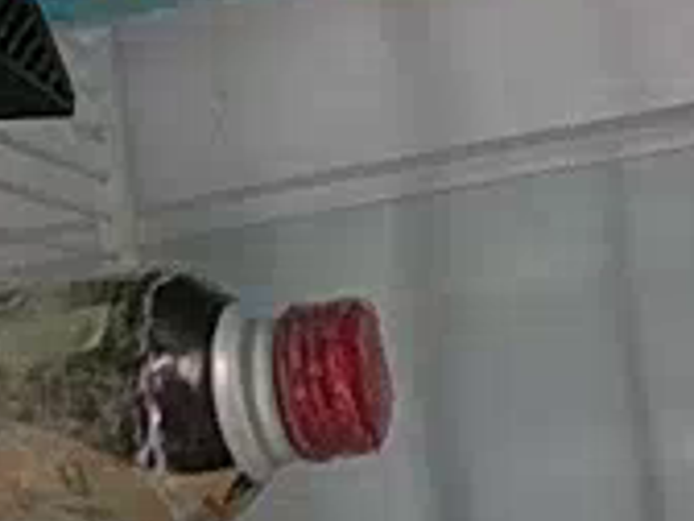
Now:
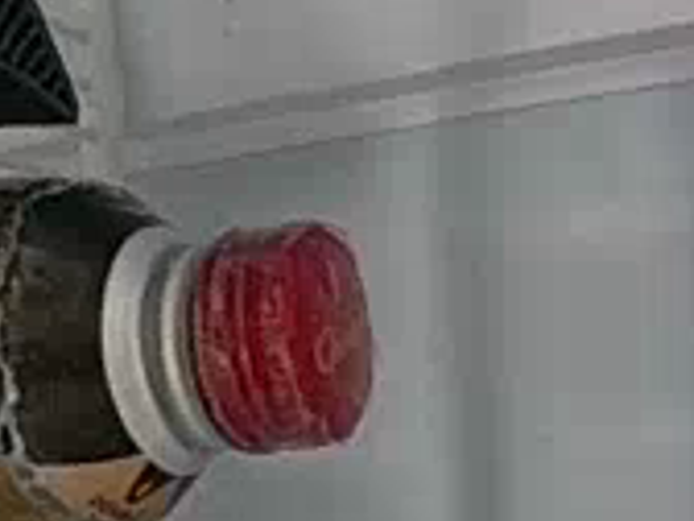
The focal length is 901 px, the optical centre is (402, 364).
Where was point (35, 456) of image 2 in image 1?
[171, 470]
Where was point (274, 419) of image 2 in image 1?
[336, 435]
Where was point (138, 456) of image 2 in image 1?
[234, 468]
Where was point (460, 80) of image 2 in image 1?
[418, 166]
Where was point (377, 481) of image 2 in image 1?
[362, 497]
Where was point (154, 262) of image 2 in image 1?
[243, 329]
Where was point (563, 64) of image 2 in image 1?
[501, 152]
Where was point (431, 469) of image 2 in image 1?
[407, 484]
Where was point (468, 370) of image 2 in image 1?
[435, 401]
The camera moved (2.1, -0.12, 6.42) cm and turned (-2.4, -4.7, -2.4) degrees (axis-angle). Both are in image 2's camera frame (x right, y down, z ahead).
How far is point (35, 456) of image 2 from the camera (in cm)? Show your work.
Same point in image 1: (171, 470)
Lens distortion: small
Corrected for the turn = (171, 470) rotated by (2.4, 4.7, 2.4) degrees = (246, 422)
Parallax in x = 246 - 35 = 211 px
Pixels from centre = 246 - 402 = -156 px
Depth = (focal length · move right - pixels from centre · move ahead) / parallax = (901 · 2.1 - (-156) · 6.42) / 211 = (1892.1 - (-1001.52)) / 211 = 2893.62 / 211 = 13.7 cm
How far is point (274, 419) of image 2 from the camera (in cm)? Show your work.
Same point in image 1: (336, 435)
Lens distortion: small
Corrected for the turn = (336, 435) rotated by (2.4, 4.7, 2.4) degrees = (408, 396)
Parallax in x = 408 - 274 = 134 px
Pixels from centre = 408 - 402 = 6 px
Depth = (focal length · move right - pixels from centre · move ahead) / parallax = (901 · 2.1 - 6 · 6.42) / 134 = (1892.1 - 38.52) / 134 = 1853.58 / 134 = 13.8 cm
